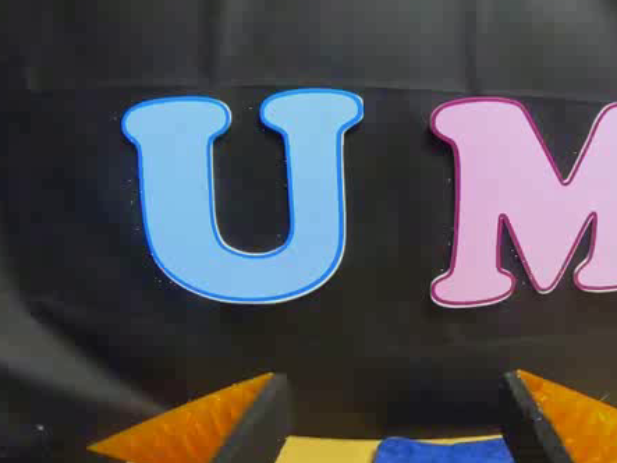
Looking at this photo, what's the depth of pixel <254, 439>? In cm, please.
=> Approximately 11.6 centimeters
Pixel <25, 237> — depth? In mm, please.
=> Approximately 640 millimeters
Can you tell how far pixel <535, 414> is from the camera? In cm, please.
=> Approximately 10.6 centimeters
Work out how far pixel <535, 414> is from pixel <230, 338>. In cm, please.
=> Approximately 56.7 centimeters
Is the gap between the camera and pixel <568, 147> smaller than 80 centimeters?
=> Yes
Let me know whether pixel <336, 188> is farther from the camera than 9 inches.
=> Yes
